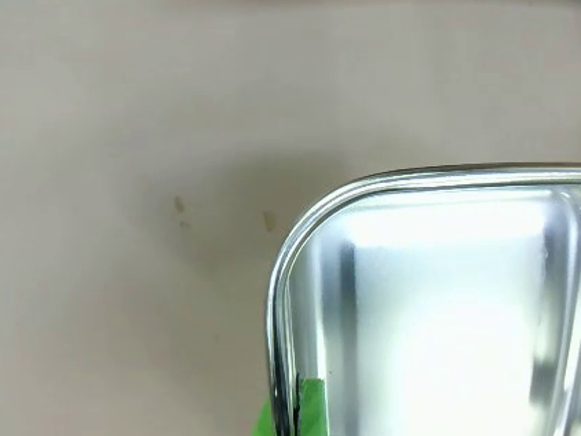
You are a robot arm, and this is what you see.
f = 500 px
Find the depth of the point at 205,41. Roughly is fine. Tell me briefly.
Roughly 31 centimetres from the viewpoint.

How far from the camera would you say the point at 163,355 is? Roughly is fine. Tell me briefly.
Roughly 32 centimetres from the viewpoint.

How far is the point at 237,231 from the point at 163,355? Roughly is fine. Tell me briefly.
It's about 10 centimetres.

How far does the point at 112,410 lie from the point of view of this shot? Roughly is fine. Tell me briefly.
About 32 centimetres.

Taking depth into account, what's the distance between the point at 241,113 and the point at 112,410? Roughly is fine. Tell me briefly.
It's about 22 centimetres.

